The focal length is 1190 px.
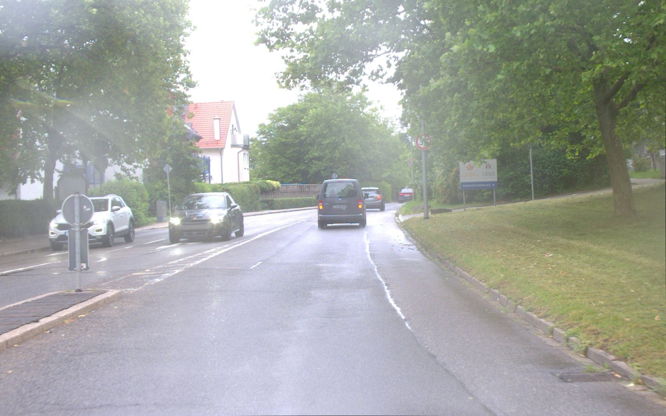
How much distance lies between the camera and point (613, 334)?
35.9ft

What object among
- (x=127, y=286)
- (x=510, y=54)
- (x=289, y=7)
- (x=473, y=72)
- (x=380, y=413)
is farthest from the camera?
(x=289, y=7)

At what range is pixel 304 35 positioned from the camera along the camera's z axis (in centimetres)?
2935

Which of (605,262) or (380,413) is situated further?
(605,262)

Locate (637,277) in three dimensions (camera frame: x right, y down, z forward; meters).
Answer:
(3.99, 0.95, 15.44)

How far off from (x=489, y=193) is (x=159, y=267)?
35930mm

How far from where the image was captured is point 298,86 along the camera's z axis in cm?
2925

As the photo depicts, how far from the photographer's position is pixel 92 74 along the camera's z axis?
147 ft

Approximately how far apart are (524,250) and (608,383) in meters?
13.3

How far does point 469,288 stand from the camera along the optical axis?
58.4ft

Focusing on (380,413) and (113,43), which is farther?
(113,43)

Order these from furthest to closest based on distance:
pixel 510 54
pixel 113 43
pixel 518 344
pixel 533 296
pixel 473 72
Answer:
pixel 113 43 → pixel 473 72 → pixel 510 54 → pixel 533 296 → pixel 518 344

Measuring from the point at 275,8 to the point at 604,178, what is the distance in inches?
1261

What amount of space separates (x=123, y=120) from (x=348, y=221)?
31.9 ft

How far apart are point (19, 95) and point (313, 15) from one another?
63.7 ft

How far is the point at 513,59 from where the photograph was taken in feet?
84.2

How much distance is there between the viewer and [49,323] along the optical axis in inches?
486

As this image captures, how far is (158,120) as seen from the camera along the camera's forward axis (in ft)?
138

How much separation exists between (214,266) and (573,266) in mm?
7414

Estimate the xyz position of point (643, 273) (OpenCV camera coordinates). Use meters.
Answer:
(4.23, 0.93, 16.06)

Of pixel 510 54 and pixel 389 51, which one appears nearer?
pixel 510 54

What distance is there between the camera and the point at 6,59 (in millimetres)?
39057

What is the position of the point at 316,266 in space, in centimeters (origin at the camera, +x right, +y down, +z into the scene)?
(-28, 120, 2305)
